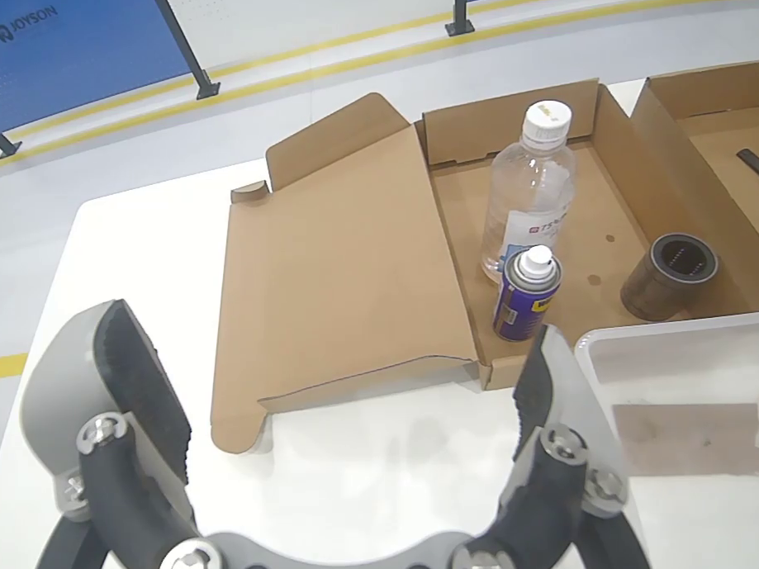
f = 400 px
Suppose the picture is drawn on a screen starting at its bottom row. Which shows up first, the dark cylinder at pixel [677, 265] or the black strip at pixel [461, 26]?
The dark cylinder

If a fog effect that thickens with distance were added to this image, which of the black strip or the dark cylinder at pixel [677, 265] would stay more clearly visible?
The dark cylinder

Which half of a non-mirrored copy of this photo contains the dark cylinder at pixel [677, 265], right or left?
Right

